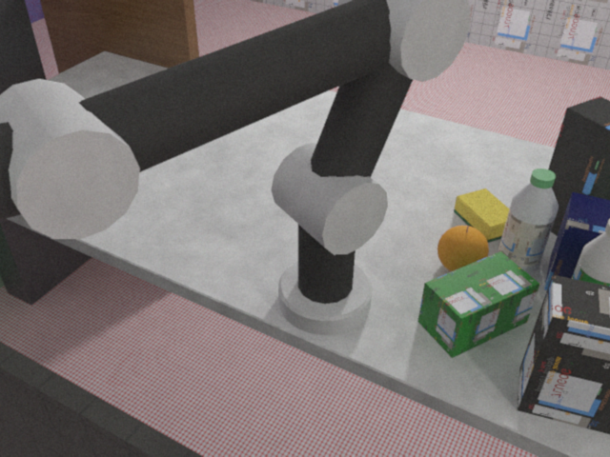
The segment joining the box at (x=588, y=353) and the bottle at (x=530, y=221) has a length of 25.1 cm.
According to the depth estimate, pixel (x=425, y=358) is 78.8 cm from the camera.
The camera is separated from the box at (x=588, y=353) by 64.4 cm.
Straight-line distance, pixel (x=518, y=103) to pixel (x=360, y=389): 164.3 cm.
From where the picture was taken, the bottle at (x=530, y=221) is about 85.3 cm away.
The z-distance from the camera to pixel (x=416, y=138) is 121.0 cm.
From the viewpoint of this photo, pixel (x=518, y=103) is 261.7 cm away.
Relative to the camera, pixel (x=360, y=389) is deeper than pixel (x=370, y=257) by 54.3 cm.
